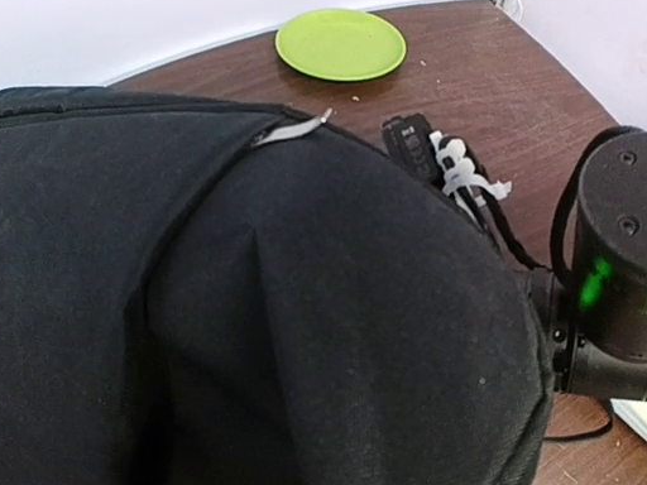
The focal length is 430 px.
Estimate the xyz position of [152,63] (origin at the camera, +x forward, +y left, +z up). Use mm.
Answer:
(469, 213, 222)

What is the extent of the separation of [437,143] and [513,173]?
239mm

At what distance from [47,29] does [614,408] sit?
0.666 m

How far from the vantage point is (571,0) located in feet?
1.659

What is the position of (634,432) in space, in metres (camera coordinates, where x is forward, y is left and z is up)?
(0.272, -0.268, -0.161)

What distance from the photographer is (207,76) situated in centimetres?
45.3

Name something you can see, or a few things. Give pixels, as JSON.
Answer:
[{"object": "bag", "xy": [233, 340]}]

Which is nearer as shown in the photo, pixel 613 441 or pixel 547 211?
pixel 613 441

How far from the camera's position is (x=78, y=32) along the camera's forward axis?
394 millimetres

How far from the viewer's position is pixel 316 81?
0.450m

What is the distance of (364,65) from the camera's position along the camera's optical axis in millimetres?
457

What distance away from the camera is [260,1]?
0.479 metres

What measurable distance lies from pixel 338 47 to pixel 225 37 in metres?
0.148

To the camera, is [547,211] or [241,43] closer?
[547,211]

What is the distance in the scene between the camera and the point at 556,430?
0.907 feet

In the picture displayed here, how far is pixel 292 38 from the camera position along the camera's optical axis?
0.470 metres

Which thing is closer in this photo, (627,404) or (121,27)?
(627,404)

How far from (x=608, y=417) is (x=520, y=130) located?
1.027 ft
